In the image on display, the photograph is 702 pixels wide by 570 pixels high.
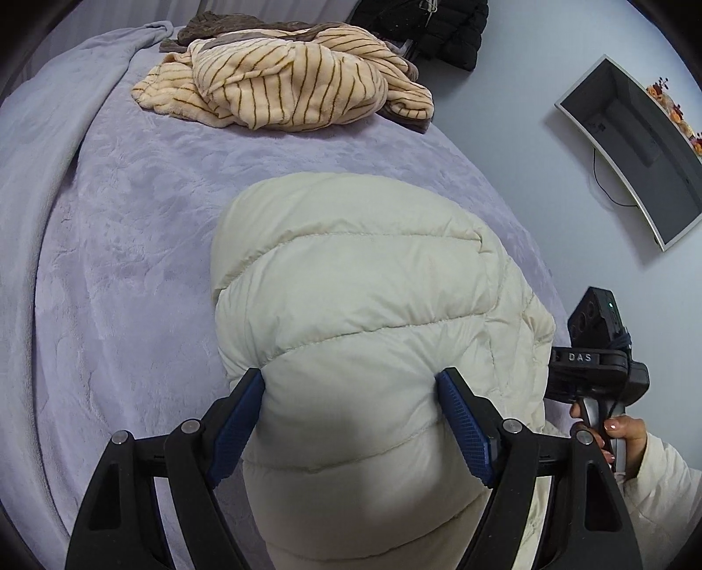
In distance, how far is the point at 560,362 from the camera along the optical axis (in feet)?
0.599

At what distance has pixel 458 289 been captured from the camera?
124mm

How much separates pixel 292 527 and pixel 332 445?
1.96 inches

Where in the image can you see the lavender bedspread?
(131,245)

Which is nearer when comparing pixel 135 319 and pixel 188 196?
pixel 135 319

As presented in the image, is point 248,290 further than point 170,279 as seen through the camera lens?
No

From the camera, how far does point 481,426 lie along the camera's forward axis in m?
0.075

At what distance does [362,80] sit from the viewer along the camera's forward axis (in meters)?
0.286

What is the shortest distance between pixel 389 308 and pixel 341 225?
0.150 ft

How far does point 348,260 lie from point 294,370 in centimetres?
5.1

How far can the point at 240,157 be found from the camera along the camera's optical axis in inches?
10.05

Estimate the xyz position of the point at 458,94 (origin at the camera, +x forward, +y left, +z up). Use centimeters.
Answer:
(114.6, -61.0, 118.7)

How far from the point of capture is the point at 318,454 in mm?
97

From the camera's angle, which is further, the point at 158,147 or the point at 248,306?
the point at 158,147

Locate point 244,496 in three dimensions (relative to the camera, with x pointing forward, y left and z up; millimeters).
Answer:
(123, 66, -121)

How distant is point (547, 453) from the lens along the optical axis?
6.0 cm

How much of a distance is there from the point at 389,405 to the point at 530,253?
407 millimetres

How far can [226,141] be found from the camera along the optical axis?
0.858 ft
